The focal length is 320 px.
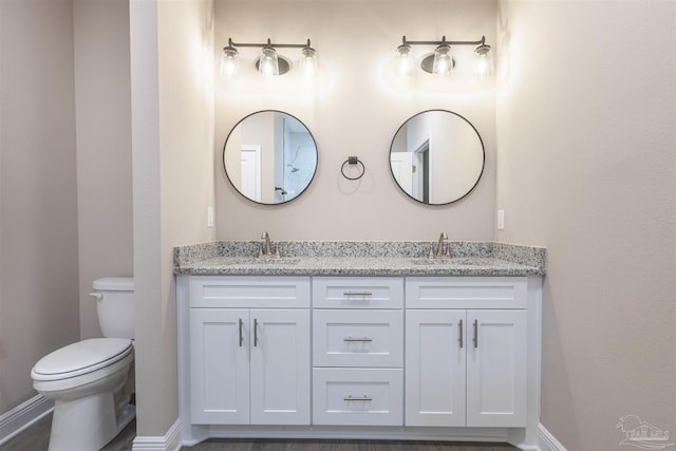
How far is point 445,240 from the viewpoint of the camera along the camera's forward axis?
1.97 metres

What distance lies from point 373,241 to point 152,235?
4.08 ft

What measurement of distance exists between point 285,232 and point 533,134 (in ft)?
4.96

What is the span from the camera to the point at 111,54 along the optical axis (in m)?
2.01

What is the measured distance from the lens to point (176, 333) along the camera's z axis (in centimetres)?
156

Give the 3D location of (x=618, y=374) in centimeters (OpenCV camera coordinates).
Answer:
(98, 52, 111)

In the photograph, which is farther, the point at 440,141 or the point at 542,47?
the point at 440,141

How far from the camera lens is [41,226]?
70.8 inches

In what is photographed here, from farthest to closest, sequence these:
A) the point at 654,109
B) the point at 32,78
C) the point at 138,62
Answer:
the point at 32,78 > the point at 138,62 > the point at 654,109

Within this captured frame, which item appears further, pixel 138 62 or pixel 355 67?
pixel 355 67

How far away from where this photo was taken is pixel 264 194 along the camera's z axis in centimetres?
207

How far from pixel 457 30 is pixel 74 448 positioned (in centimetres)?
310

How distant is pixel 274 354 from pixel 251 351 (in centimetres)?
11

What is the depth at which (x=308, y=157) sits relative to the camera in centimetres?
206

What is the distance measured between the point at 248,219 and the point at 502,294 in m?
1.54

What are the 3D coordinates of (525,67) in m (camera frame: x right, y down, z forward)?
(1.01, -0.85, 1.70)

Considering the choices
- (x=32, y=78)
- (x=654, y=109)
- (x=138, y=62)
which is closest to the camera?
(x=654, y=109)

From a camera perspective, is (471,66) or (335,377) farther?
(471,66)

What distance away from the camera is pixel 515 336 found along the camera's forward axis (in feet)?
5.02

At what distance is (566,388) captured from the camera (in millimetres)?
1359

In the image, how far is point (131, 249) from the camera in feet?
6.71

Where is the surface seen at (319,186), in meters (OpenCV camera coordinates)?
(-0.12, -0.26, 2.07)

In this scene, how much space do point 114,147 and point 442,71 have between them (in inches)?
83.3
